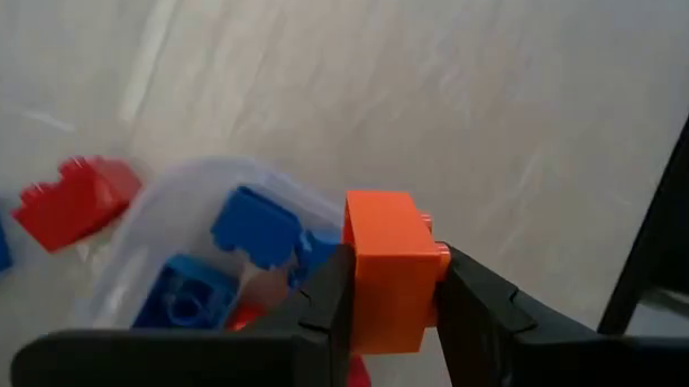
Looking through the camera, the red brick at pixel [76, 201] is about 0.13 meters away.
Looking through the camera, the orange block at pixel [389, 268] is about 0.08 meters away.
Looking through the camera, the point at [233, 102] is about 0.17 meters away.
